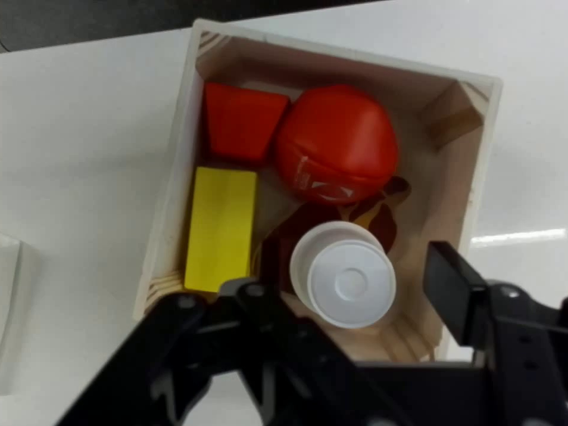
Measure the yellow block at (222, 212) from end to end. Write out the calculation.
Physical size: about 6.0 cm
Edges: (215, 292), (226, 169)
Apparent size = sqrt((226 - 215)^2 + (292 - 169)^2) = 123 px
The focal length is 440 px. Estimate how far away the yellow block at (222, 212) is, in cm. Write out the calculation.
Distance = focal length * physical size / apparent size = 440 * 6.0 / 123 = 21.5 cm
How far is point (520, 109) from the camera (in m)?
0.238
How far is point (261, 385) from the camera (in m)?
0.107
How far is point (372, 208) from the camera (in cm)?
23.3
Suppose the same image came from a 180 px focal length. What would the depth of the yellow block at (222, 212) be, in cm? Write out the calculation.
Distance = focal length * physical size / apparent size = 180 * 6.0 / 123 = 8.8 cm
